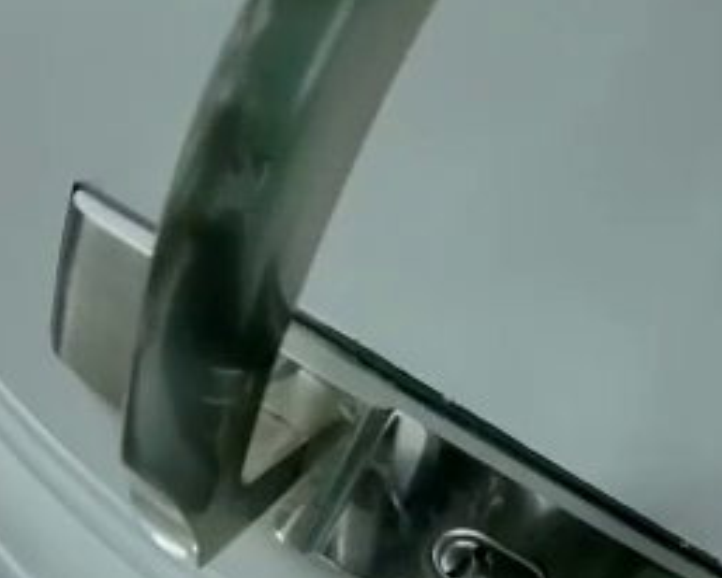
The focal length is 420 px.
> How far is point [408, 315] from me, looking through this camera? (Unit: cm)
12.0 centimeters
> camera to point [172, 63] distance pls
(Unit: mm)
150 millimeters
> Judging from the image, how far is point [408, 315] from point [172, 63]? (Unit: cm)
12.5 centimeters
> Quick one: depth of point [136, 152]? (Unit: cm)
15.9 centimeters
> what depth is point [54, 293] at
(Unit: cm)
17.9 centimeters
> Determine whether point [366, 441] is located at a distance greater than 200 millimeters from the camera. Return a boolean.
False
